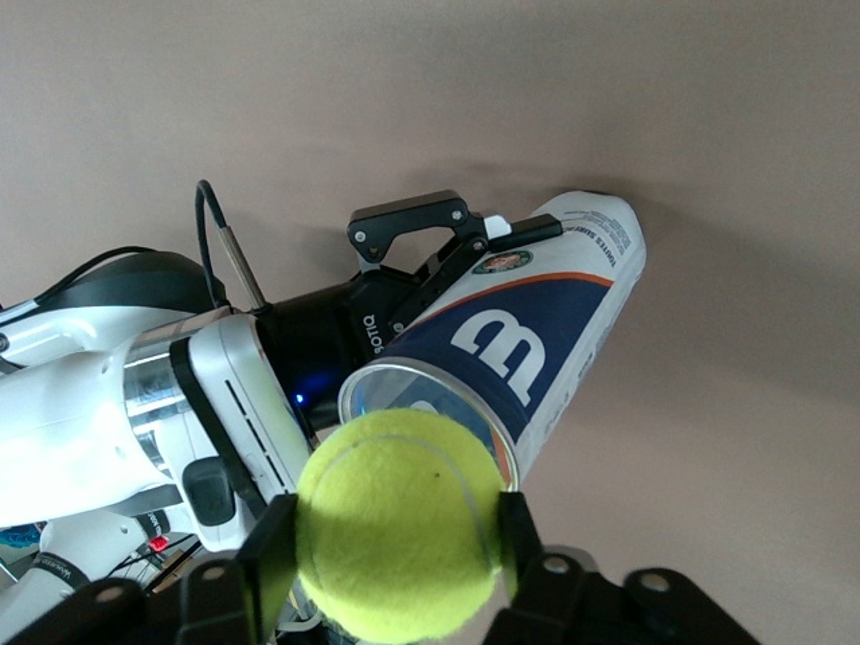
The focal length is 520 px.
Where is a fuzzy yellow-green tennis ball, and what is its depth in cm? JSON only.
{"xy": [398, 491], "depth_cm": 13.7}
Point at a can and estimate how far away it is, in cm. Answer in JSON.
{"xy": [497, 356], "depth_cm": 18.5}
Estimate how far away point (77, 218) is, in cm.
71.6
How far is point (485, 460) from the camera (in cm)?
15.0
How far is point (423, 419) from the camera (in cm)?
14.9
